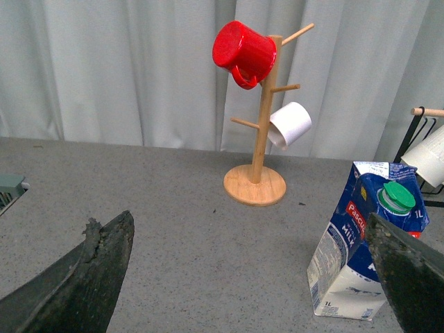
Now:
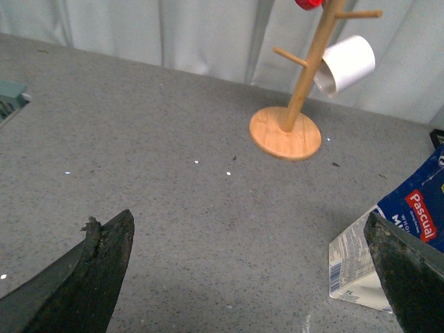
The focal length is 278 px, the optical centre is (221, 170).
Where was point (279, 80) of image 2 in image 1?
[243, 143]
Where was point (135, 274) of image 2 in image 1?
[137, 322]
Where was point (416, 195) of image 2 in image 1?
[351, 205]
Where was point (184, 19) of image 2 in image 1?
[158, 107]
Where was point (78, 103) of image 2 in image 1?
[72, 184]
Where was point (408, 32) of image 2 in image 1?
[333, 95]
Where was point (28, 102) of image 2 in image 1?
[27, 189]
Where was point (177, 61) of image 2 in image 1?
[155, 140]
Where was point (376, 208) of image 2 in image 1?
[330, 225]
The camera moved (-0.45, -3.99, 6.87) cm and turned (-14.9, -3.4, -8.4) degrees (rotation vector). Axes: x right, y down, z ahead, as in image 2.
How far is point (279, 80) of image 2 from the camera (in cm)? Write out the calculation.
Same point in image 1: (243, 143)
Lens distortion: small
Corrected for the turn = (243, 143) rotated by (14.9, 3.4, 8.4) degrees = (271, 71)
Parallax in y = 71 - 80 = -9 px, too small to triangulate
Estimated depth: about 57.7 cm
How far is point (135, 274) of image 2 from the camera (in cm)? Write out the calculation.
Same point in image 1: (137, 322)
Lens distortion: small
Corrected for the turn = (137, 322) rotated by (14.9, 3.4, 8.4) degrees = (148, 226)
Parallax in y = 226 - 274 = -48 px
Pixels from centre = 226 - 170 = 56 px
Depth = (focal length * move down - pixels from centre * move ahead) / parallax = (278 * (-3.99) - 56 * 6.87) / (-48) = (-1109.22 - 384.72) / (-48) = -1493.94 / (-48) = 31.1 cm
